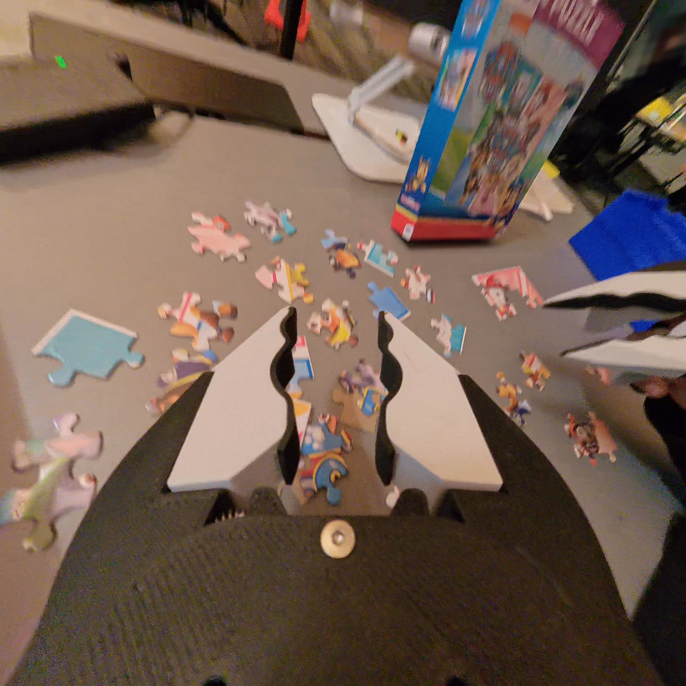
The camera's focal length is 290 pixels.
1. Can you tell how far pixel 264,385 is from the camera (millimeters)? Digits only.
89
2. What is the depth value of the grey table located at 111,222 (millimeters)? Digits only.
216
3. Depth to pixel 351,465, please. Use millimeters. Digits only.
206
4. So is pixel 642,598 further from the camera than 430 mm, would you say? Write 1 for yes and 0 for no.
0
5. how far is pixel 642,598 from the grey table located at 111,222 in real life
Use millimeters. Digits only.
537
6. What's the depth of pixel 11,332 in this frame (millimeters)? Digits only.
164
7. Has pixel 351,188 got more than 100 mm of space between it and the camera? Write 1 for yes and 0 for no.
1
